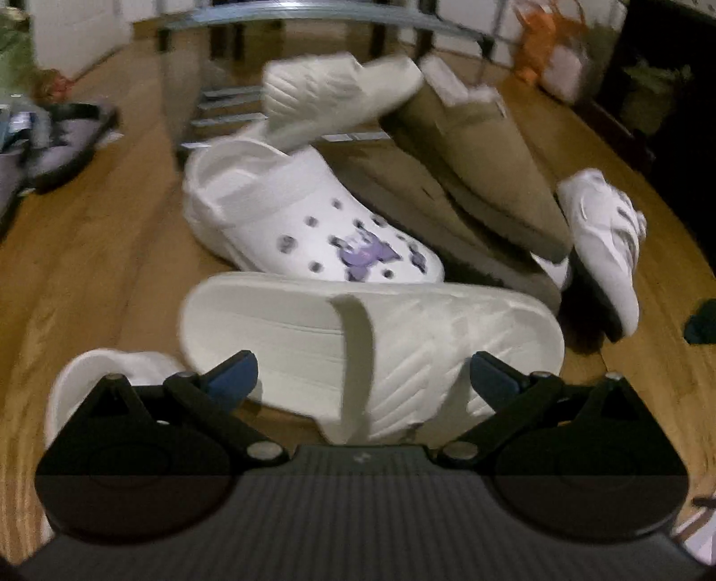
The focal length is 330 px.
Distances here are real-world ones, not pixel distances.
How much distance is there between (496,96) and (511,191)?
0.103 m

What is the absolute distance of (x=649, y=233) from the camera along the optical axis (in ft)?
1.610

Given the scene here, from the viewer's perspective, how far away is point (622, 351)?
29.6cm

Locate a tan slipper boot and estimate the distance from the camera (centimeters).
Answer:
(483, 166), 22.5 centimeters

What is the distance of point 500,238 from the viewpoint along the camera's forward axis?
23.9cm

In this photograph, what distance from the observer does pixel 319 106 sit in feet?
0.898

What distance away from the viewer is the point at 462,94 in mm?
245

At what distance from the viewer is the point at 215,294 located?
8.22 inches

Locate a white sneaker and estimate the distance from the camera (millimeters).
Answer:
(603, 241), 262 millimeters

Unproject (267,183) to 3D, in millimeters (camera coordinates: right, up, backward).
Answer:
(-68, 71, -228)

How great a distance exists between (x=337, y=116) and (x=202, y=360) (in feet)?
0.763

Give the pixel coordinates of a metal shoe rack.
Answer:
(313, 10)

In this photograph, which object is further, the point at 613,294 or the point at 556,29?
the point at 556,29

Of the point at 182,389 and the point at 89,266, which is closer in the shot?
the point at 182,389

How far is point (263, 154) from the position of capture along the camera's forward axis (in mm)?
291

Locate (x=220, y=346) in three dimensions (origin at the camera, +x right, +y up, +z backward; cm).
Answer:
(-9.6, -4.3, -21.1)

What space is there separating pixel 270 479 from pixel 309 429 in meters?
0.186

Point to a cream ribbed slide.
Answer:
[402, 340]

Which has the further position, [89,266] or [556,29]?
[556,29]

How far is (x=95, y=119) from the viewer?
0.399 metres

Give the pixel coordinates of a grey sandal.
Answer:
(62, 138)

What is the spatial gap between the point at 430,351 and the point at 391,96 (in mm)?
227
